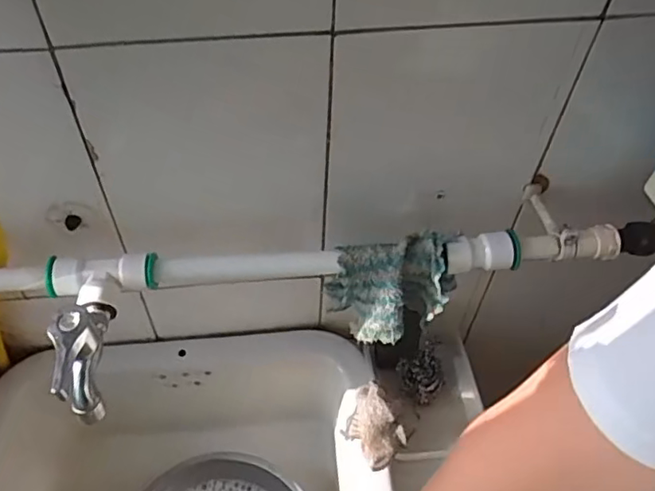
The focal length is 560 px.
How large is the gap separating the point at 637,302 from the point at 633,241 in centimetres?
27.8

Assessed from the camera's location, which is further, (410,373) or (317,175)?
(410,373)

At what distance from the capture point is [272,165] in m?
0.55

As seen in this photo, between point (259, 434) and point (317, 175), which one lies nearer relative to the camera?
point (317, 175)

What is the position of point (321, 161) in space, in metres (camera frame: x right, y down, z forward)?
(-0.007, -0.084, 0.551)

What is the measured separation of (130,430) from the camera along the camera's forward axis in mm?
783

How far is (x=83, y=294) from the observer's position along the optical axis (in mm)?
451

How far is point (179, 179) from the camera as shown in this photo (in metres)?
0.55

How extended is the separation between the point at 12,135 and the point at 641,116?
22.06 inches

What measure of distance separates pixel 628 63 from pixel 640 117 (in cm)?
7.3

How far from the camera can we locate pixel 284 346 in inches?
27.92

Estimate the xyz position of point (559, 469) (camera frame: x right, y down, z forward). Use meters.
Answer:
(0.131, 0.126, 0.340)

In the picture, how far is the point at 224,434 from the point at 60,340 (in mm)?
472

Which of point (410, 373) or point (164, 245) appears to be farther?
point (410, 373)

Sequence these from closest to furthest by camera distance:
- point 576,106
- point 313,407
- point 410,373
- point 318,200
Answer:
point 576,106 < point 318,200 < point 410,373 < point 313,407

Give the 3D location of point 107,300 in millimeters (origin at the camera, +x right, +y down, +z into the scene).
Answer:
(-180, 44, 451)

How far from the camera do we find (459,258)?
0.50 m

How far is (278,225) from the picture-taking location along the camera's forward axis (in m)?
0.61

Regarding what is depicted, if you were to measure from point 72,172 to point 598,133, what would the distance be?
489 mm

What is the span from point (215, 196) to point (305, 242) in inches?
4.58

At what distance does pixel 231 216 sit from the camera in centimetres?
59.6

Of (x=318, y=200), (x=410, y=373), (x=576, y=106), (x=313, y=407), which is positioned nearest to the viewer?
(x=576, y=106)

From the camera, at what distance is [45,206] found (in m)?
0.50
